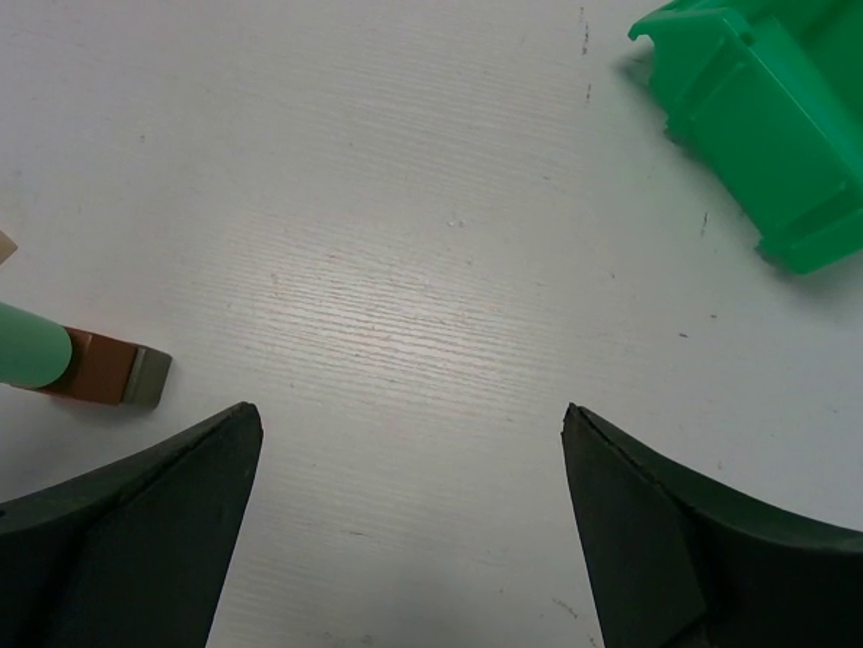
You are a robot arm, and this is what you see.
the green bin at x=776, y=87 depth (from camera): 26.2 cm.
L/R of the green bin at x=776, y=87 w.r.t. gripper: Right.
TCP to the green cylinder at x=20, y=348 along tool axis: 5.1 cm.
the green cylinder at x=20, y=348 left/right of gripper: Left.
